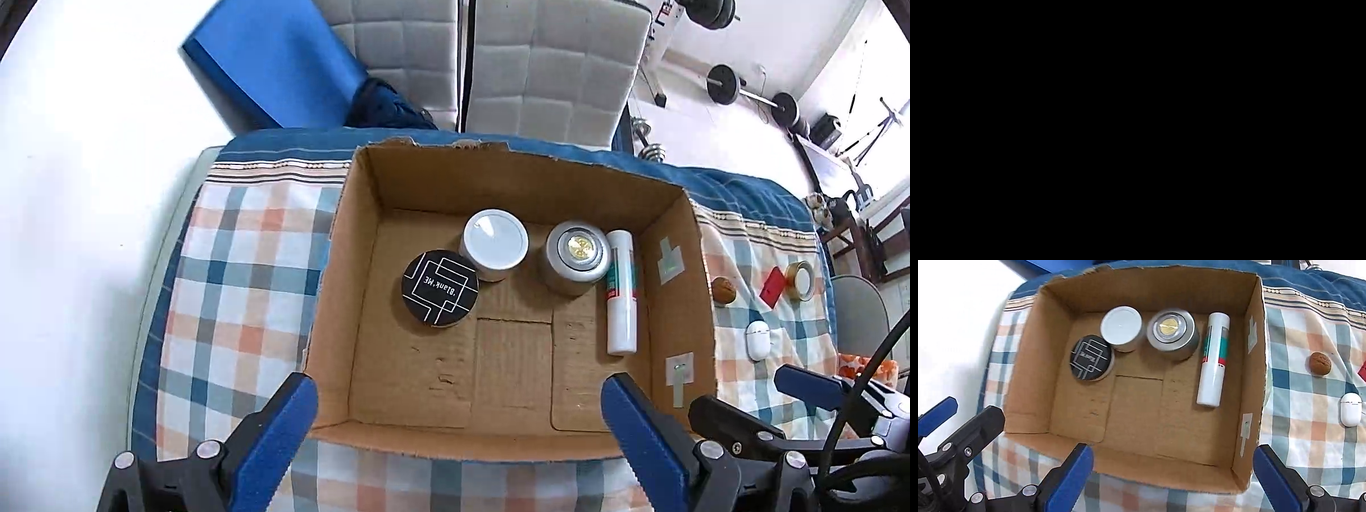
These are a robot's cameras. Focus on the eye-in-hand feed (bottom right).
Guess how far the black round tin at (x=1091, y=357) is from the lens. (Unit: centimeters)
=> Its depth is about 31.1 cm.
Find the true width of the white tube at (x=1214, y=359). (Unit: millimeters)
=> Maybe 32 mm.
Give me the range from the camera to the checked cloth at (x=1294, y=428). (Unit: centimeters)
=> The camera is 27.4 cm from the checked cloth at (x=1294, y=428).
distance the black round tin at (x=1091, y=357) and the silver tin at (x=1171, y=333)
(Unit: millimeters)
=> Somewhere around 133 mm.
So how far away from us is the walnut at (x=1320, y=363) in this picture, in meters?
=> Close to 0.267 m.
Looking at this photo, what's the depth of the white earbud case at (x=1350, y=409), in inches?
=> Close to 9.7 in.
